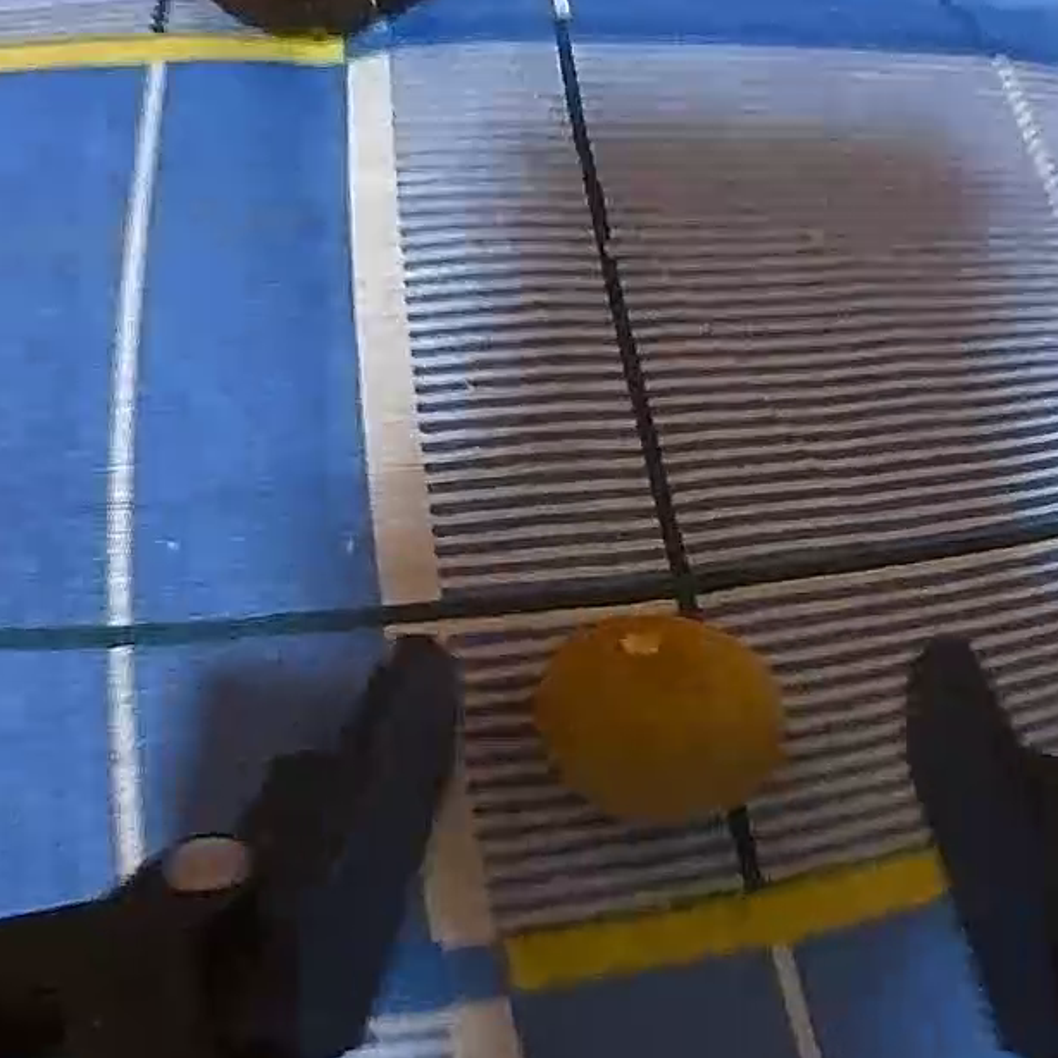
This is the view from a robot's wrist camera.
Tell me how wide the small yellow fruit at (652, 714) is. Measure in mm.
Just about 29 millimeters.
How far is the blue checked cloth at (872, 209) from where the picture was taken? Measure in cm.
Maybe 19.2 centimeters.
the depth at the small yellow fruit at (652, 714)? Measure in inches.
That's 4.6 inches.
